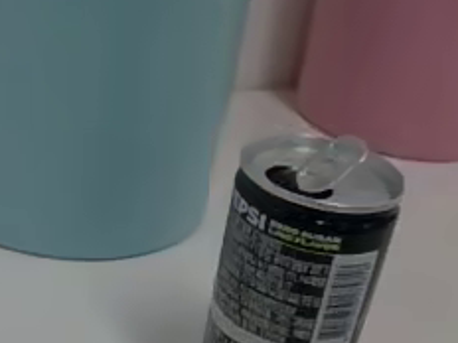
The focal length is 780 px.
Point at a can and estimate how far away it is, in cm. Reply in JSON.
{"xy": [303, 257], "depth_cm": 23.1}
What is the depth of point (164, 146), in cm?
35.9
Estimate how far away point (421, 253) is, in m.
0.427
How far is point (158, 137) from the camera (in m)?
0.354
